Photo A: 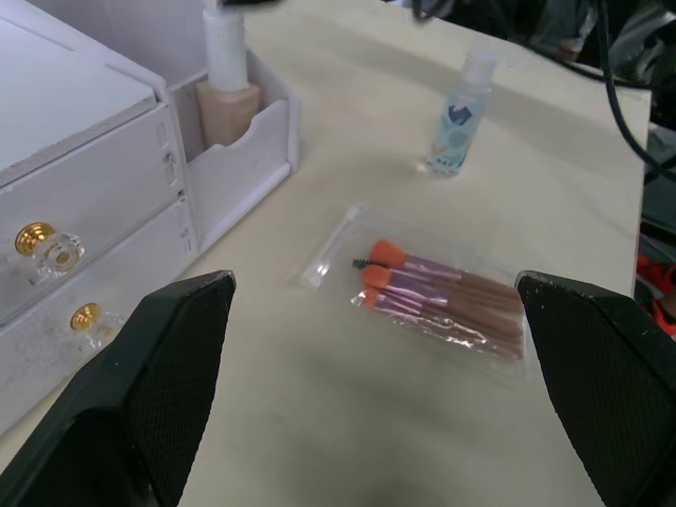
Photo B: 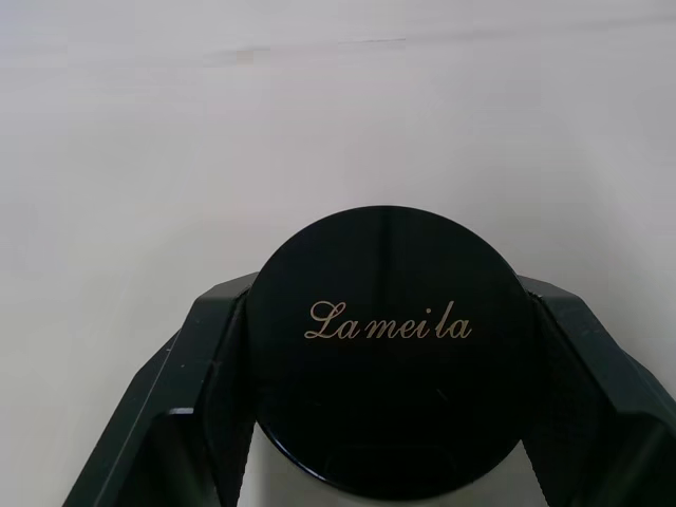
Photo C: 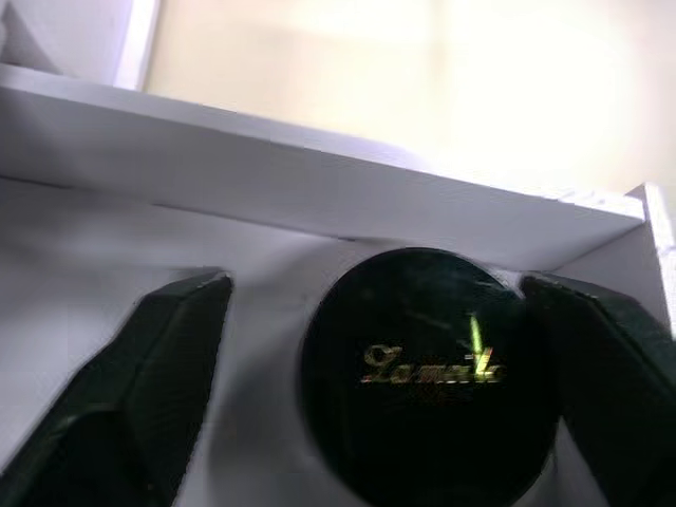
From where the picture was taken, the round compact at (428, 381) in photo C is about 7.6 cm away.
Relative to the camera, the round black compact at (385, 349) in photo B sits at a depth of 6.9 cm.
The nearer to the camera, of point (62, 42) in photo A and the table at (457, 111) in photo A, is point (62, 42) in photo A.
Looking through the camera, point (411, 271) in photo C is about 8.4 cm away.
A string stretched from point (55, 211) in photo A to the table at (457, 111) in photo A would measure 27.6 cm.
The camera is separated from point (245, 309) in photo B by 7.6 cm.
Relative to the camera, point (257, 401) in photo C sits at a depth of 9.1 cm.
